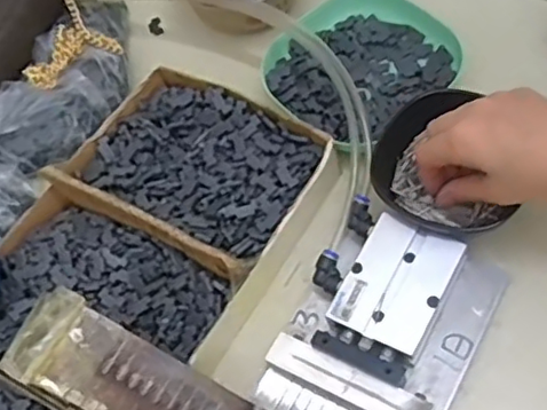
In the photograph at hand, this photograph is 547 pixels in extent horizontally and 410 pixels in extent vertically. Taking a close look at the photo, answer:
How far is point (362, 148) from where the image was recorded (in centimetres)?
46.8

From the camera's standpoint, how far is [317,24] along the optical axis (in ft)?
1.897

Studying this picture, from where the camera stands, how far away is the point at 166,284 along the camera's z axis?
0.460 meters

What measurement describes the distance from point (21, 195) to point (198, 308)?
6.58 inches

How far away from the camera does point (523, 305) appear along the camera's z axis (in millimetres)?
425

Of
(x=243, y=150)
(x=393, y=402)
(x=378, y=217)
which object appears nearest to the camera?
(x=393, y=402)

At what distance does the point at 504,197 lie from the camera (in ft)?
1.309

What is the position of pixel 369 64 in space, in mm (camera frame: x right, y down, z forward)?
(80, -114, 549)

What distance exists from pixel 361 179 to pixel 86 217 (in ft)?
0.644

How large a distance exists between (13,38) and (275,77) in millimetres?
211

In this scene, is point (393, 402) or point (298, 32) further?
point (298, 32)

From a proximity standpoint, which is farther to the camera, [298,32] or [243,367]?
[298,32]

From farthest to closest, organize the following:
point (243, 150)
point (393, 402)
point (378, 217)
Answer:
point (243, 150) → point (378, 217) → point (393, 402)

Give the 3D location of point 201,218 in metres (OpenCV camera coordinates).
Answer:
(-0.047, 0.010, 0.475)

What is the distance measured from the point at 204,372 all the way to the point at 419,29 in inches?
12.48

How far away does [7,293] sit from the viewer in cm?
46.9

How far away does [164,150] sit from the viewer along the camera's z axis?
1.686ft

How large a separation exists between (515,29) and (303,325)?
0.986 ft

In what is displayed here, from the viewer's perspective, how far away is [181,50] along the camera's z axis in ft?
2.029

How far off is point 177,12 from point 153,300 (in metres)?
0.289

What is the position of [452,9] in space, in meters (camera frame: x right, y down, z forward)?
(0.157, -0.170, 0.576)

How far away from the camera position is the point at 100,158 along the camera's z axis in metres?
0.512

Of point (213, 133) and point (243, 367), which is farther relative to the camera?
point (213, 133)
